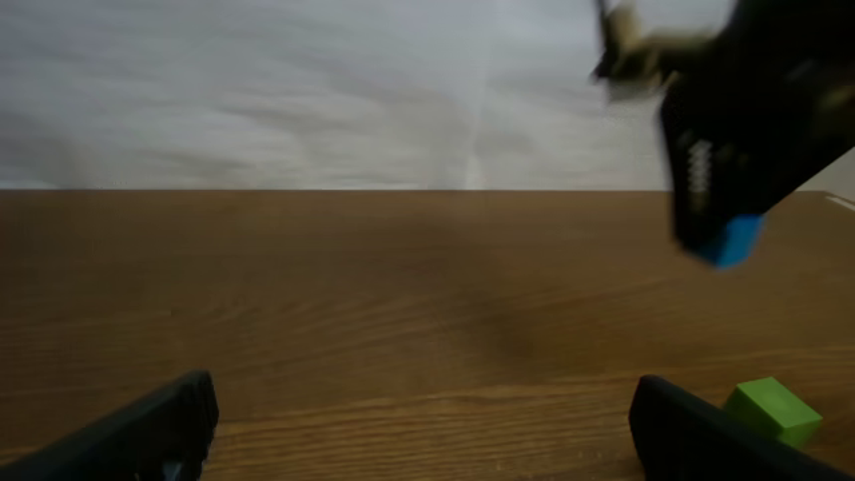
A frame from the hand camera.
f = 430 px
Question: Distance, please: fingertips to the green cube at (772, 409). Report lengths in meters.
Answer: 0.228

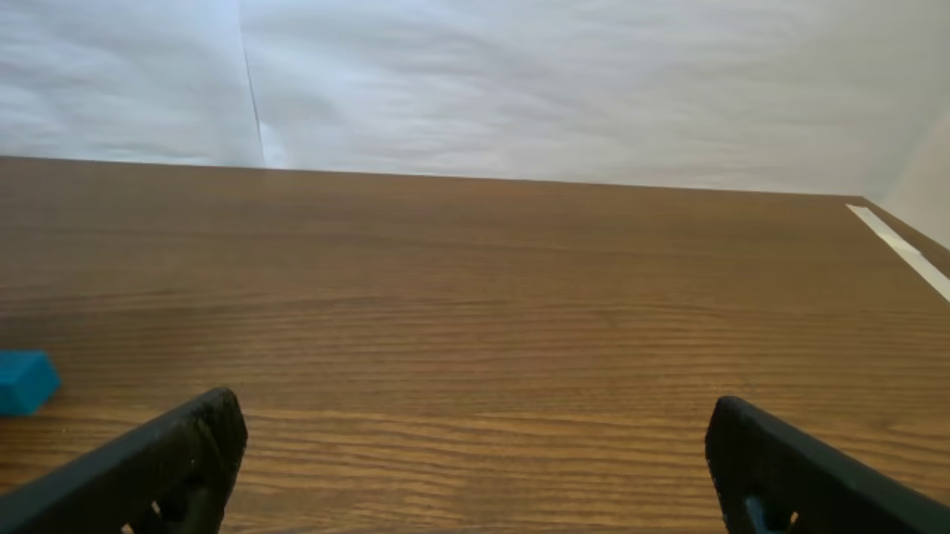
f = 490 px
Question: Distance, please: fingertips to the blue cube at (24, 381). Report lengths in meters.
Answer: 0.322

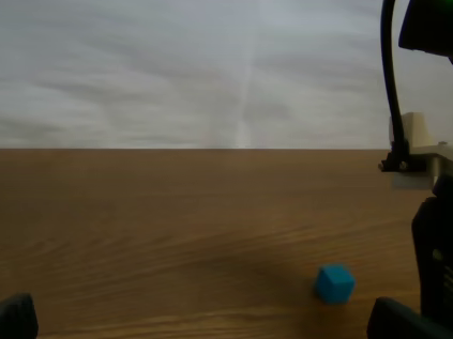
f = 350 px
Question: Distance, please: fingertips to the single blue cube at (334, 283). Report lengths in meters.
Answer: 0.284

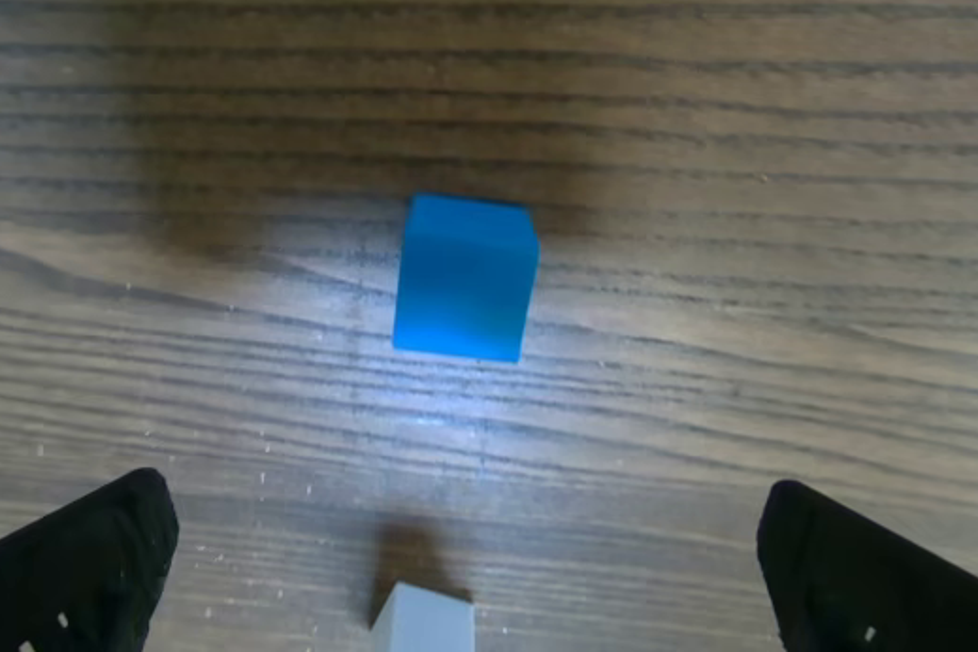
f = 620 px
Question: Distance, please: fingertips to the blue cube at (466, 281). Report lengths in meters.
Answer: 0.044

